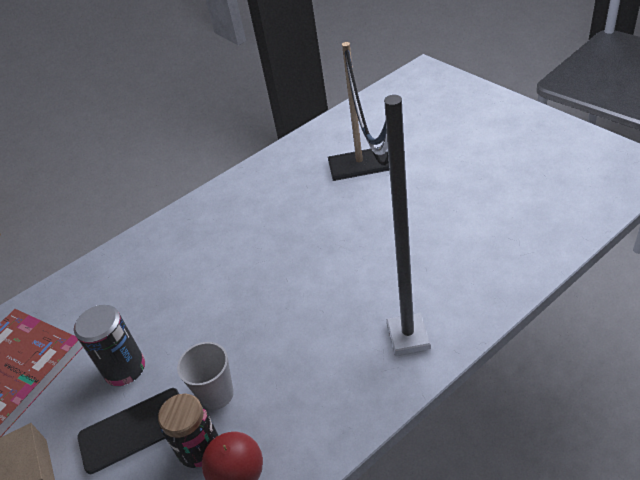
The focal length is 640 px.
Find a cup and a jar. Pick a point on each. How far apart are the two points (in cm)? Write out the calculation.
Cup: pixel (204, 369), depth ≈ 93.5 cm
Jar: pixel (186, 428), depth ≈ 79.8 cm
Gap in the image plane ≈ 4.6 cm
Depth gap = 93.5 − 79.8 = 13.7 cm
Total distance = √(gap in the image plane² + depth gap²) = √(4.6² + 13.7²) = 14.5 cm
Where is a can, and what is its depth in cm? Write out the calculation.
Location: (110, 345)
Edges: (91, 358), (129, 332)
Apparent size = √((129 − 91)² + (358 − 332)²) = 46 px
True size ≈ 6.2 cm
Distance = focal length × true size / apparent size = 640 × 6.2 / 46 = 86.3 cm
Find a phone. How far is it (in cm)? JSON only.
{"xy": [122, 433], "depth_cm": 90.7}
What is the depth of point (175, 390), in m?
0.946
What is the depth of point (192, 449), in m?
0.824
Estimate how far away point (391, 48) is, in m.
3.085
